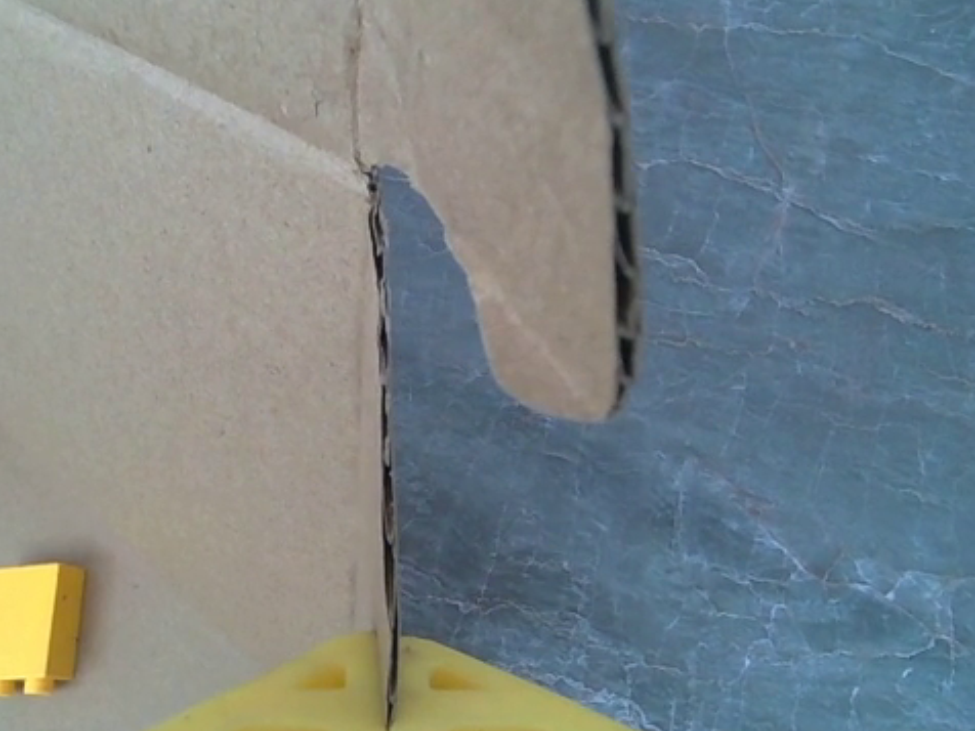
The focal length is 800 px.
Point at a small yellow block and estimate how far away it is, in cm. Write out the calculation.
Position in the image: (27, 621)
Edge pixels: (19, 688), (33, 566)
Apparent size = sqrt((33 - 19)^2 + (688 - 566)^2) = 123 px
Actual size: about 4.2 cm
Depth = focal length * actual size / apparent size = 800 * 4.2 / 123 = 27.3 cm
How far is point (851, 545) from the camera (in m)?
0.231
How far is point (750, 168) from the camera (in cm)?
28.5
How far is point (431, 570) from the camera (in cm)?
26.1
